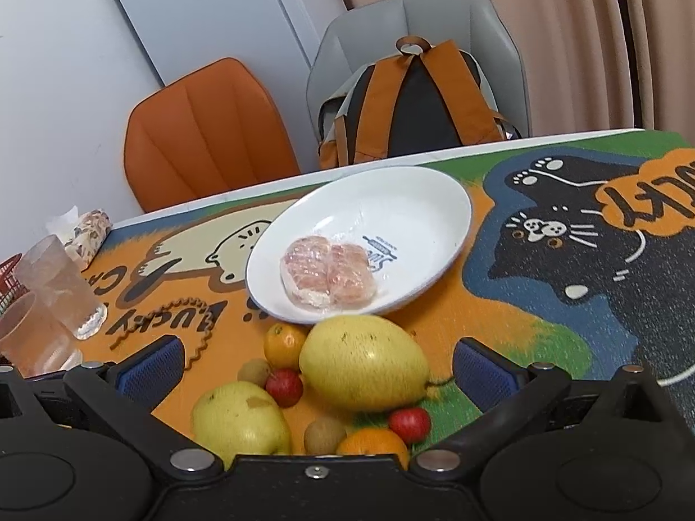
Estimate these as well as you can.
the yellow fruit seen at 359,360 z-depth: 23.2 centimeters.
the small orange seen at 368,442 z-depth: 20.5 centimeters.
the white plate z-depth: 40.0 centimeters.
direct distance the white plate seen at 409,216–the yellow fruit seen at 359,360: 20.1 centimeters.
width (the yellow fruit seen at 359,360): 7.9 centimeters.
